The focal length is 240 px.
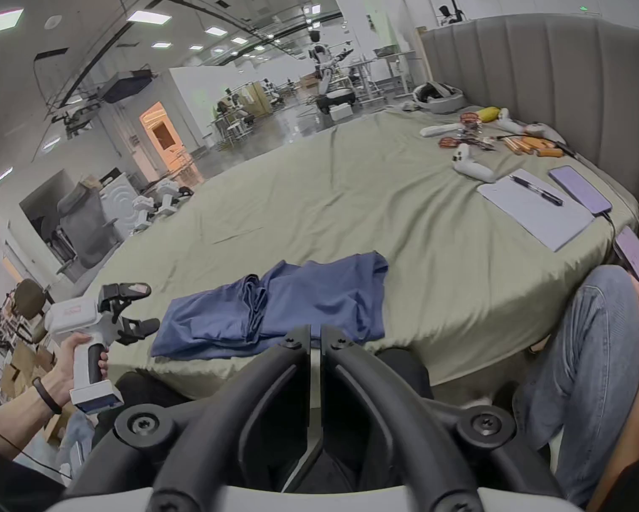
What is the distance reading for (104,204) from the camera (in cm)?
193.2

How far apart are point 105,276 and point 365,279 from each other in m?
1.226

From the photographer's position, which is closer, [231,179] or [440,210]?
[440,210]

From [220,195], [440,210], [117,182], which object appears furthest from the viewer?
[117,182]

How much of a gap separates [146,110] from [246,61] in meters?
3.526

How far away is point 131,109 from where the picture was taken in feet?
16.469

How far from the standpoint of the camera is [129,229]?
2.259m

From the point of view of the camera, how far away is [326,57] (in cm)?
305.8

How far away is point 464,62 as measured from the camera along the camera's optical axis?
0.592 meters

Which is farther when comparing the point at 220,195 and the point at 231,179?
the point at 231,179

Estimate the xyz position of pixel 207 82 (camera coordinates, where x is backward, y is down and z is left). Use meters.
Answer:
(-5.745, -5.479, 3.629)

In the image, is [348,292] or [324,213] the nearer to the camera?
[348,292]

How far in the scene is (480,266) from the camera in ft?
0.974

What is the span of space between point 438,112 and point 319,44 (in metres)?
3.716

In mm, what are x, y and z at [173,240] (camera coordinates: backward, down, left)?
(-774, -45, 534)

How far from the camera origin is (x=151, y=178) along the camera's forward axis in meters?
6.162

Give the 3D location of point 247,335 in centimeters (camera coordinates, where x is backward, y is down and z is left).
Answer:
(-33.5, 12.0, 10.6)

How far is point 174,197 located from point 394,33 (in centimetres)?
382.8

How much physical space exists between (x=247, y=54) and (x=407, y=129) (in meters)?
7.543

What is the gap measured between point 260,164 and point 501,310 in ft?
3.525

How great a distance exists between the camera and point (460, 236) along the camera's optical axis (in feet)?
1.143

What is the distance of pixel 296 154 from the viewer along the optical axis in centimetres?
96.0

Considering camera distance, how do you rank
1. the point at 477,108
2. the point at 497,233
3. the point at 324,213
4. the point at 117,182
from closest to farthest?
the point at 497,233 < the point at 324,213 < the point at 477,108 < the point at 117,182
